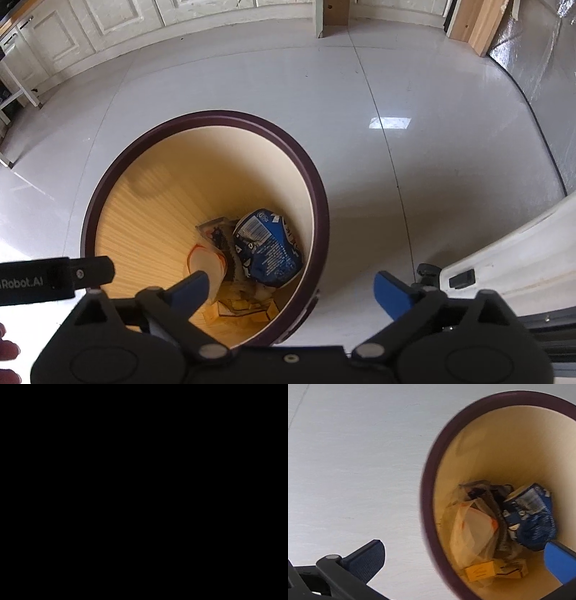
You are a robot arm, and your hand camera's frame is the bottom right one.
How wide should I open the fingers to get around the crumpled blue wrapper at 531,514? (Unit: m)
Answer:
0.075 meters.
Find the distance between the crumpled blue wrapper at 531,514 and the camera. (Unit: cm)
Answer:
36.8 centimeters.
